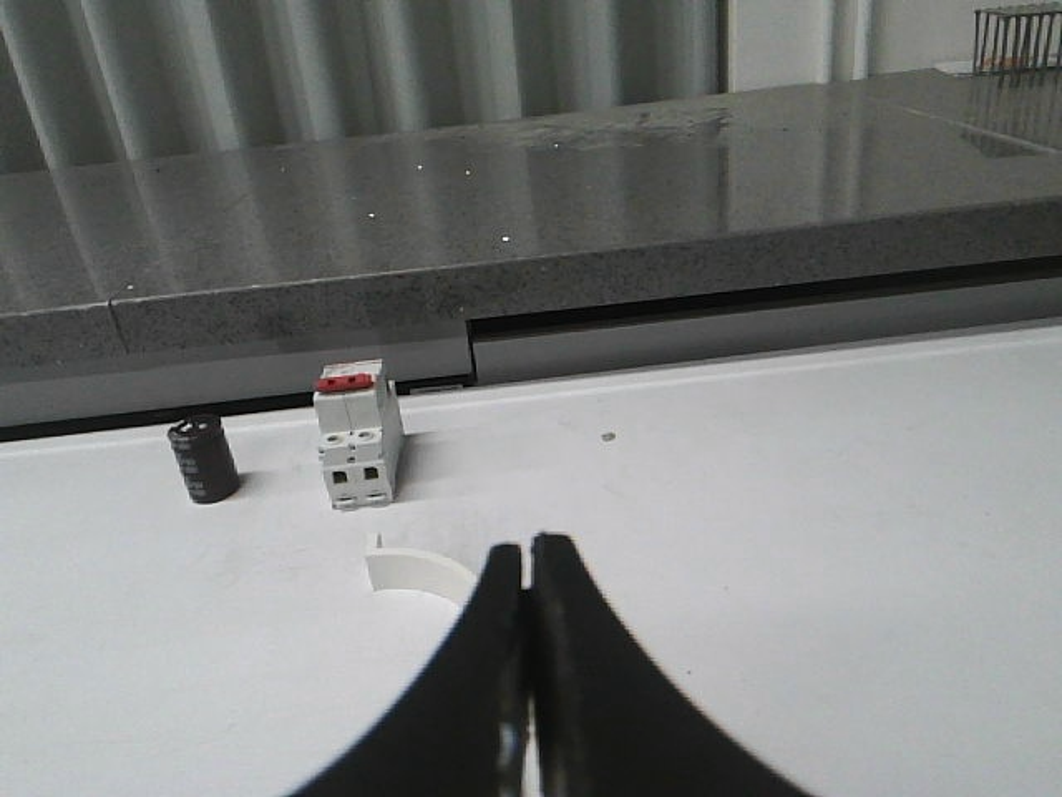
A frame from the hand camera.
Query: how far apart the black cylinder at pixel <196, 439> and the breaker at pixel <355, 399>
Report lengths in cm.
Result: 10.1 centimeters.
Query: Let me know the length of the black cylinder. Report lengths in cm.
Result: 5.3 centimeters.
